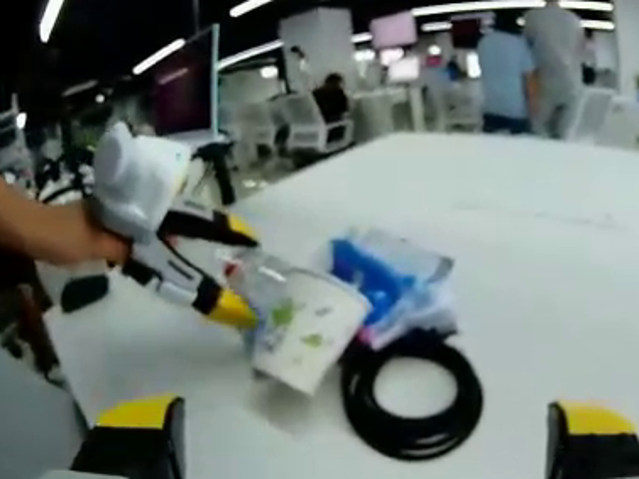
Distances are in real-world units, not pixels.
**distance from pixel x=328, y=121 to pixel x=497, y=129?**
My estimate is 1509mm.

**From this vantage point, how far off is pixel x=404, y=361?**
The depth is 275mm.

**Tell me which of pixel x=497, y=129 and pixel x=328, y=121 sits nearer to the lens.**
Pixel x=497, y=129 is in front.

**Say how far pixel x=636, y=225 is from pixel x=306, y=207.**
Around 563mm.

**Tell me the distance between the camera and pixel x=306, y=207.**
Pixel x=306, y=207 sits about 658mm away.

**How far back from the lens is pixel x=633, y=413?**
Close to 158mm.

